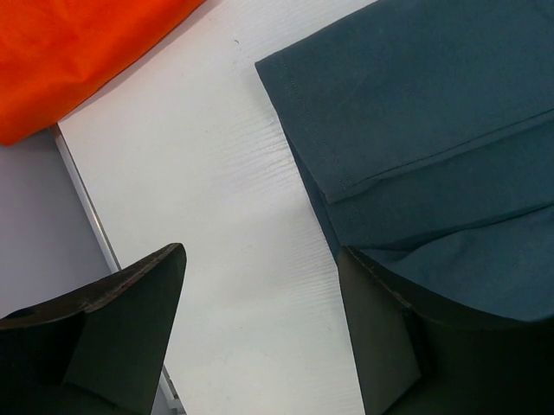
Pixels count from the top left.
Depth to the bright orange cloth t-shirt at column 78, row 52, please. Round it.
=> I'd say 11 inches.
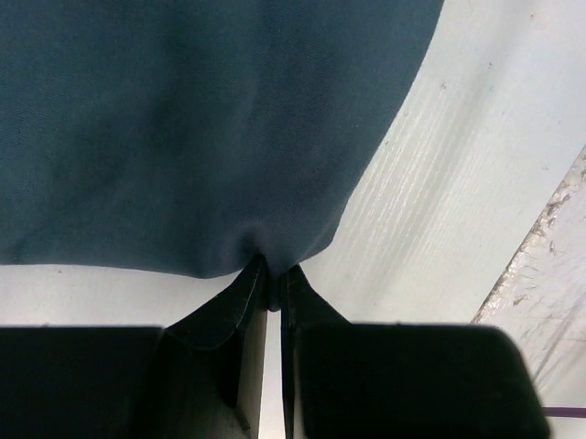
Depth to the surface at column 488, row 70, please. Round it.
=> I'd say 6 inches.
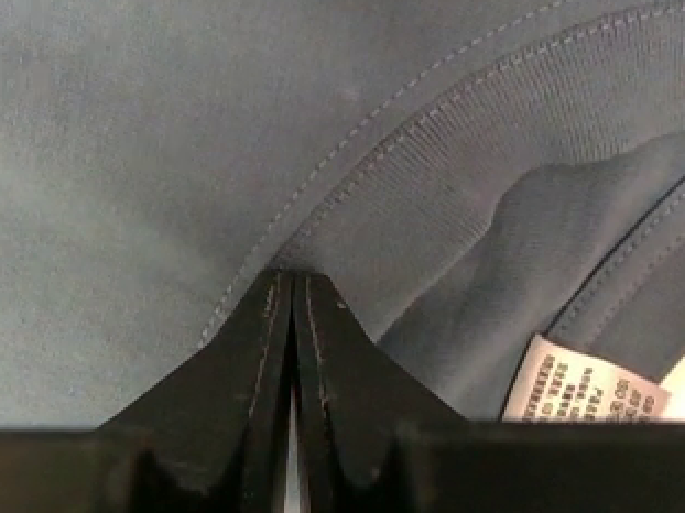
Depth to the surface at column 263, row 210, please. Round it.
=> I'd say 5 inches.
